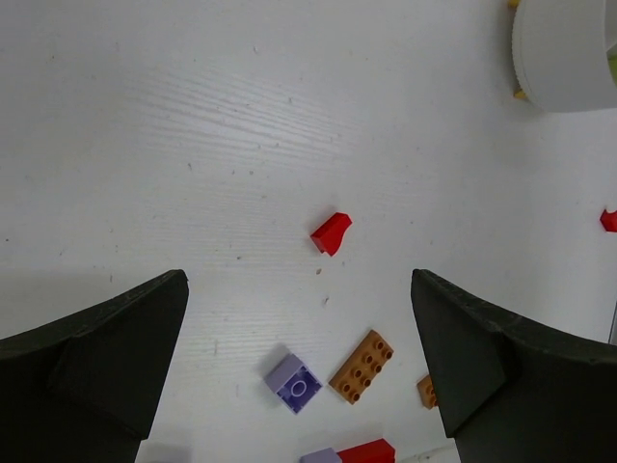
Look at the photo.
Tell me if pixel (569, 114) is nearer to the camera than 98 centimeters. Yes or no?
Yes
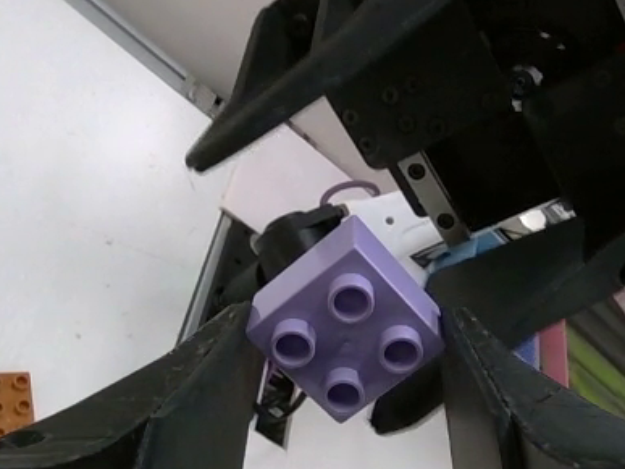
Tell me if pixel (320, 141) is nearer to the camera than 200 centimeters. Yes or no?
Yes
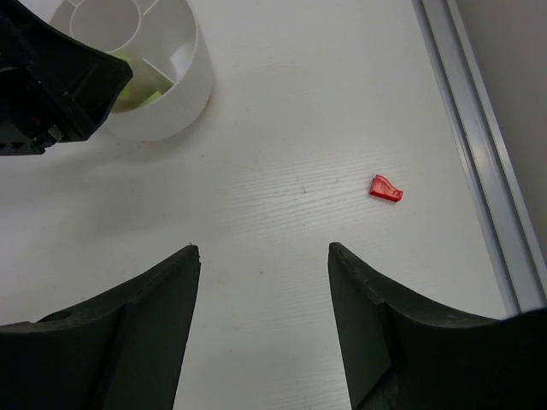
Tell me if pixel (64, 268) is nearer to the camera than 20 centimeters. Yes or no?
No
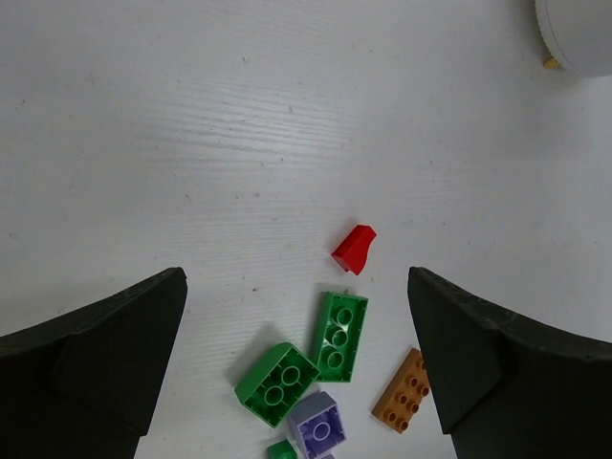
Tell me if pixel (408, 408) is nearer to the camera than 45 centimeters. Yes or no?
Yes
